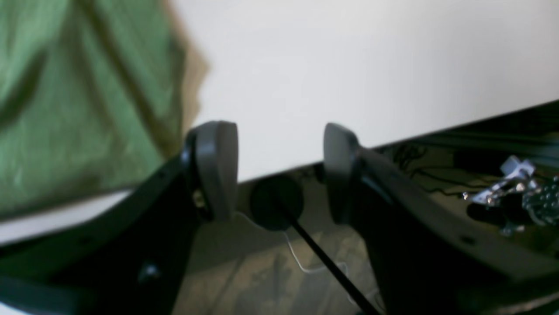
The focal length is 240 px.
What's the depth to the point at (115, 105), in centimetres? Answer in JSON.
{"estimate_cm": 13.2}
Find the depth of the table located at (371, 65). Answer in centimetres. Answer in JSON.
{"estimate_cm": 17.5}
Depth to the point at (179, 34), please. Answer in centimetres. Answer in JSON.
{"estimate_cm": 13.6}
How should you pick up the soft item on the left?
Pinch an edge or fold gently
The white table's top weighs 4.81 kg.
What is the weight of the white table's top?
The white table's top weighs 4.81 kg.
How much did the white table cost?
I can't tell what the table cost from a photo.
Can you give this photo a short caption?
Gripper above a white tabletop with green fabric
